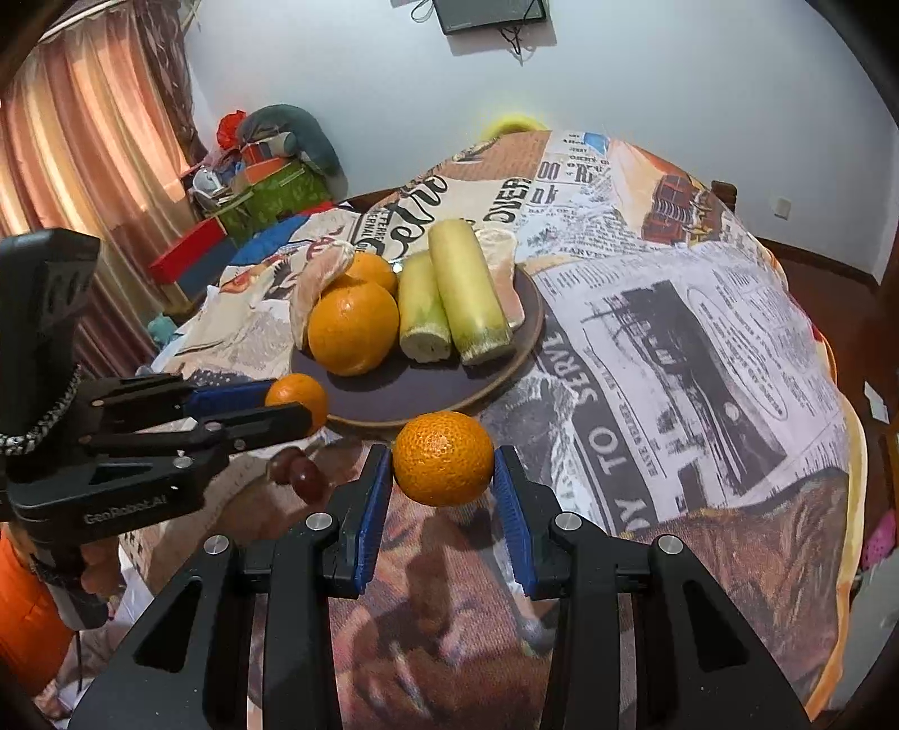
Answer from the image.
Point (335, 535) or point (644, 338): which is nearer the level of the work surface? point (644, 338)
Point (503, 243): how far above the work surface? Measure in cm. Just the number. 2.5
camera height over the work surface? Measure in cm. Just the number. 15.7
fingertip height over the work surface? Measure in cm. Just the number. 4.0
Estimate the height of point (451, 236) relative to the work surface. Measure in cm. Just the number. 5.3
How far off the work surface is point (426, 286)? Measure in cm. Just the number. 2.6
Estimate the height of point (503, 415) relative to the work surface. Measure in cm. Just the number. 0.0
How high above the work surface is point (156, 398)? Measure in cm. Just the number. 8.2
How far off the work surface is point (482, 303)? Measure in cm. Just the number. 3.3
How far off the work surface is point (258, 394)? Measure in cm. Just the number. 5.1
